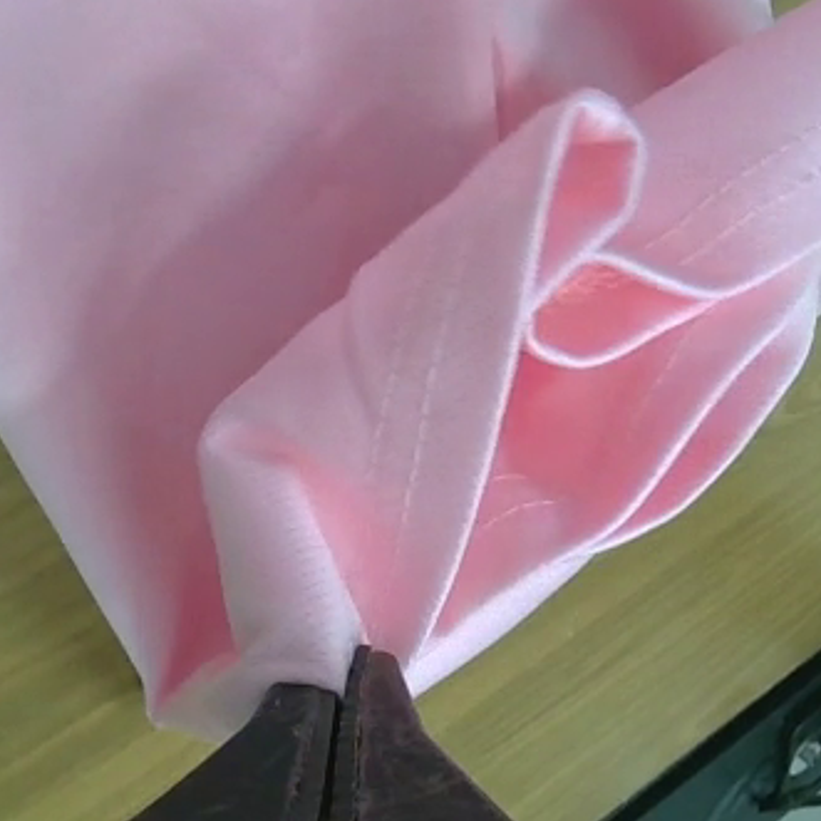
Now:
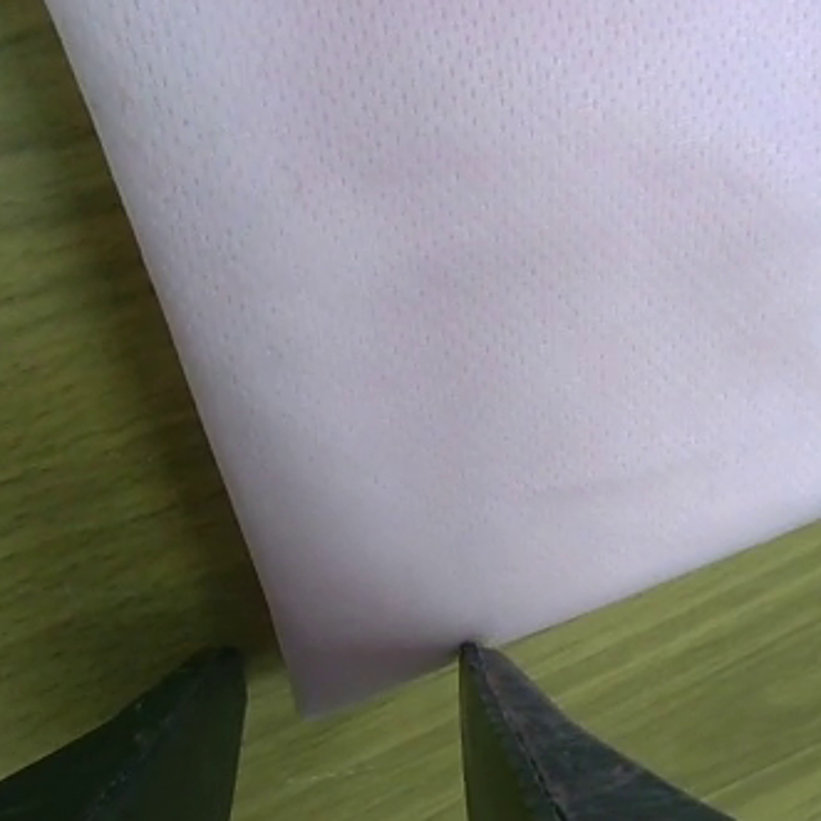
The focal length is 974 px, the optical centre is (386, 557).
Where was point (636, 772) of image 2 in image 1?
on the gripper
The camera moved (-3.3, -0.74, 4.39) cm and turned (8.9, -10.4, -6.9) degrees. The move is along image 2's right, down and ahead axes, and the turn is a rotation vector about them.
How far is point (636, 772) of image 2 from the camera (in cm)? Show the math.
Same point in image 1: it moves with the camera, so can't triangulate
Depth by eye ≈ 9.4 cm
